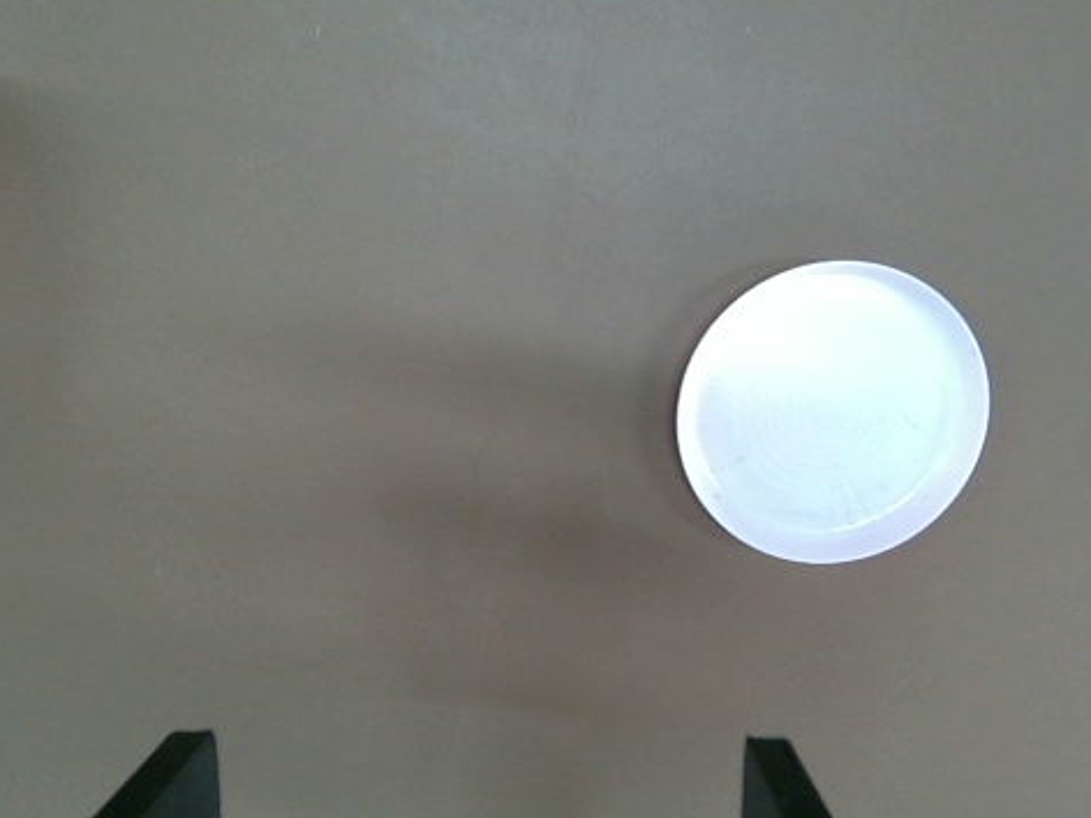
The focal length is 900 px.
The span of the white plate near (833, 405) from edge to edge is 19 cm.
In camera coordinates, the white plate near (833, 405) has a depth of 54 cm.
